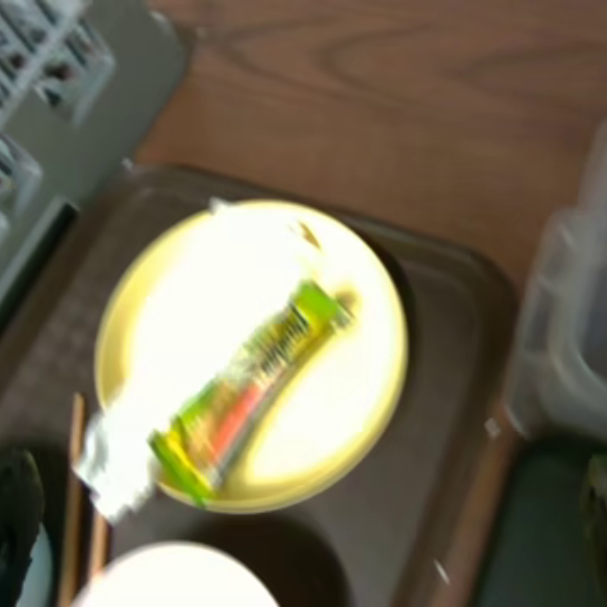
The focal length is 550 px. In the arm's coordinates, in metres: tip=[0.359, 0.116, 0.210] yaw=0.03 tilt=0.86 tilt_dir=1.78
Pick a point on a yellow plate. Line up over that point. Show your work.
Yellow plate: at (326, 422)
Going straight down, the gripper lands at: (386, 528)
Offset right in the image ~ -0.030 m
Offset up in the image ~ 0.056 m
Image right, in the arm's axes = (cos(yaw), sin(yaw)) = (cos(0.03), sin(0.03)) = (1.000, 0.030)
Image up, in the arm's axes = (-sin(yaw), cos(yaw)) = (-0.030, 1.000)
Move = offset right * image right + offset up * image up = -0.030 * (1.000, 0.030) + 0.056 * (-0.030, 1.000) = (-0.032, 0.055) m
Target = tip + move = (0.359, 0.116) + (-0.032, 0.055) = (0.327, 0.171) m
Distance to move = sqrt((-0.032)**2 + 0.055**2) = 0.064 m
Lined up to begin with (within 0.02 m)? 0.064 >= 0.02, so no
